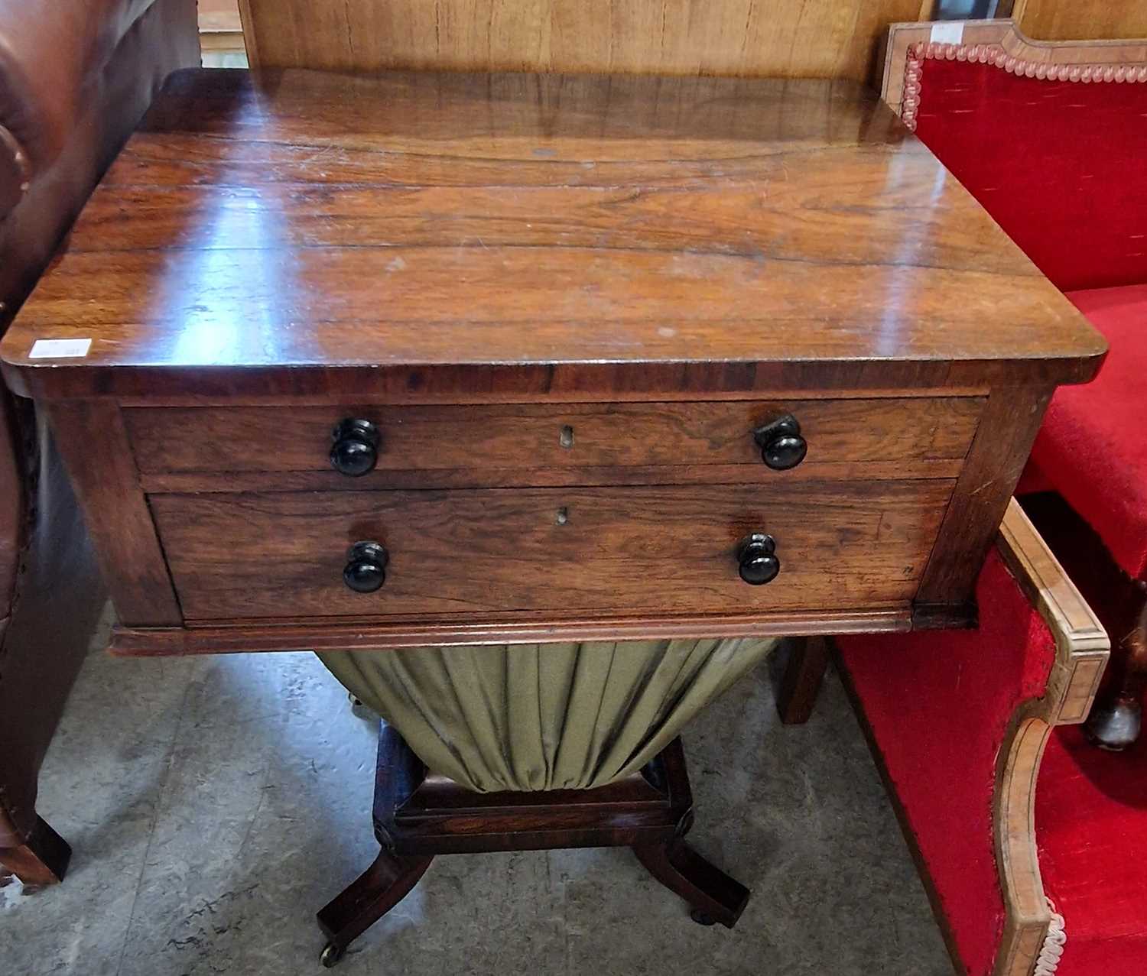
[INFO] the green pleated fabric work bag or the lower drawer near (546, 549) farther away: the green pleated fabric work bag
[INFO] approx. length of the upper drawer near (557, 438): 19.0 inches
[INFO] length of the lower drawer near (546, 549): 18.3 inches
